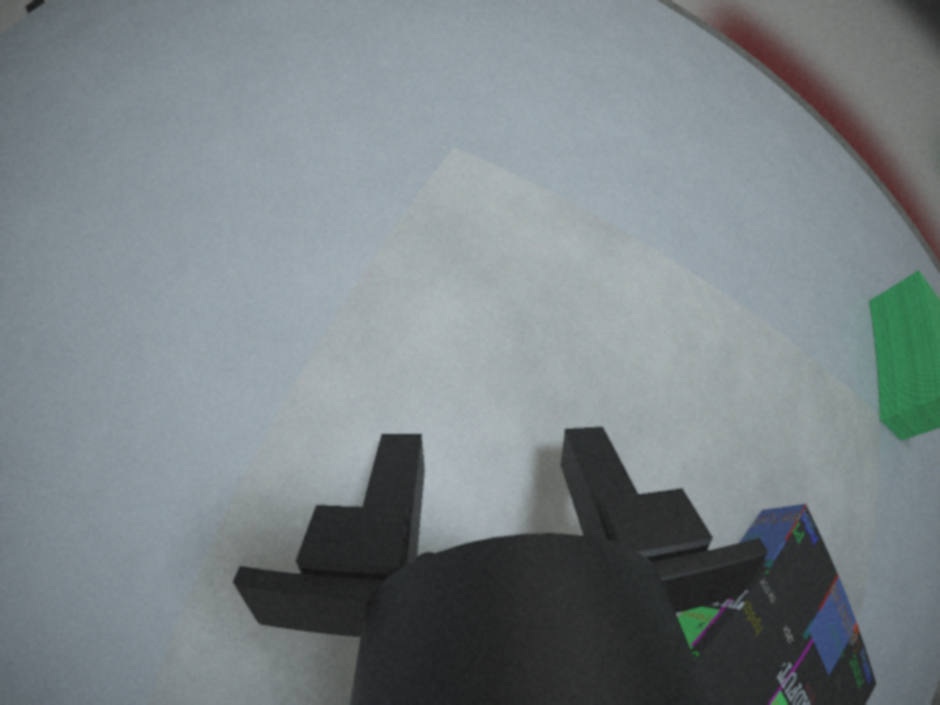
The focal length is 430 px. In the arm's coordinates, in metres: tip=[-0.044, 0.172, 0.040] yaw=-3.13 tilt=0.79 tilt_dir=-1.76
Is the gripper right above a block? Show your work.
Block: at (908, 355)
Spot straight below the gripper: (482, 455)
Gap right in the picture ≈ 0.346 m
Gap up in the picture ≈ 0.043 m
Picture right, in the arm's axes = (cos(yaw), sin(yaw)) = (cos(-3.13), sin(-3.13)) = (-1.000, -0.012)
Picture up, in the arm's axes = (-sin(yaw), cos(yaw)) = (0.012, -1.000)
Move = gap right × picture right + gap up × picture up = 0.346 × (-1.000, -0.012) + 0.043 × (0.012, -1.000) = (-0.345, -0.047) m
Target = tip + move = (-0.044, 0.172) + (-0.345, -0.047) = (-0.389, 0.125) m
Length of the move = √((-0.345)² + (-0.047)²) = 0.348 m
Lined up (within 0.02 m)? 0.348 ≥ 0.02, so no
